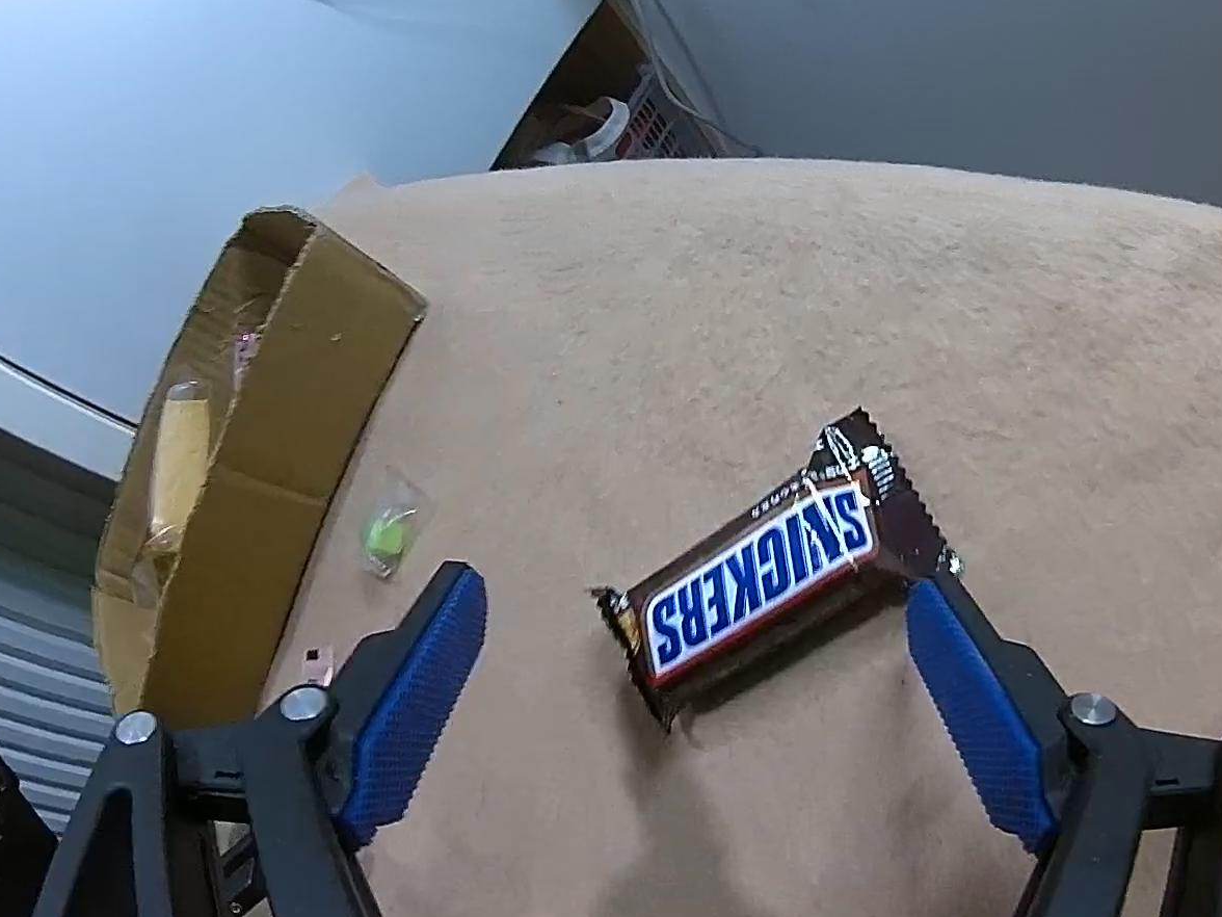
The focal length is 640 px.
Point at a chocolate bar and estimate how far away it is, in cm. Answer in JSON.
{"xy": [844, 529], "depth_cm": 12.3}
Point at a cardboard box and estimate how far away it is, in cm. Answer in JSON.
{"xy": [186, 647], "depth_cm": 18.6}
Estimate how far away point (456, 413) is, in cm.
22.1
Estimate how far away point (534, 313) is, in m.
0.219
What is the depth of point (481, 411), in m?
0.214
